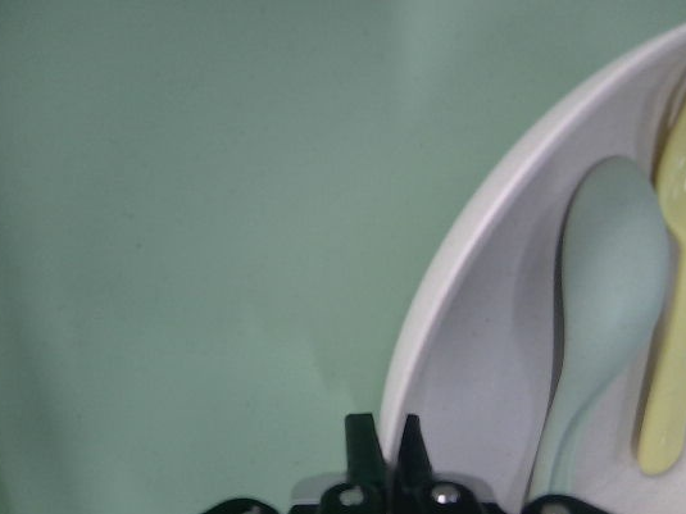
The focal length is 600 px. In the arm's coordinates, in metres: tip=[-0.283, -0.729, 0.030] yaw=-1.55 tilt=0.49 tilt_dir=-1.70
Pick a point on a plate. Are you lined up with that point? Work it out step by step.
Plate: at (476, 358)
Going straight down, the gripper lands at: (339, 413)
Offset right in the image ≈ 0.039 m
Offset up in the image ≈ 0.015 m
Image right, in the arm's axes = (cos(yaw), sin(yaw)) = (cos(-1.55), sin(-1.55)) = (0.021, -1.000)
Image up, in the arm's axes = (-sin(yaw), cos(yaw)) = (1.000, 0.021)
Move = offset right · image right + offset up · image up = 0.039 · (0.021, -1.000) + 0.015 · (1.000, 0.021) = (0.016, -0.039) m
Goal = tip + move = (-0.283, -0.729) + (0.016, -0.039) = (-0.267, -0.768) m
Distance to move = √(0.016² + (-0.039)²) = 0.042 m
Lined up (within 0.02 m)? 0.042 ≥ 0.02, so no
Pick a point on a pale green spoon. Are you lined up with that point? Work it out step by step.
Pale green spoon: at (616, 240)
Going straight down, the gripper lands at: (339, 413)
Offset right in the image ≈ 0.075 m
Offset up in the image ≈ 0.050 m
Image right, in the arm's axes = (cos(yaw), sin(yaw)) = (cos(-1.55), sin(-1.55)) = (0.021, -1.000)
Image up, in the arm's axes = (-sin(yaw), cos(yaw)) = (1.000, 0.021)
Move = offset right · image right + offset up · image up = 0.075 · (0.021, -1.000) + 0.050 · (1.000, 0.021) = (0.052, -0.074) m
Goal = tip + move = (-0.283, -0.729) + (0.052, -0.074) = (-0.231, -0.803) m
Distance to move = √(0.052² + (-0.074)²) = 0.090 m
Lined up (within 0.02 m)? 0.090 ≥ 0.02, so no
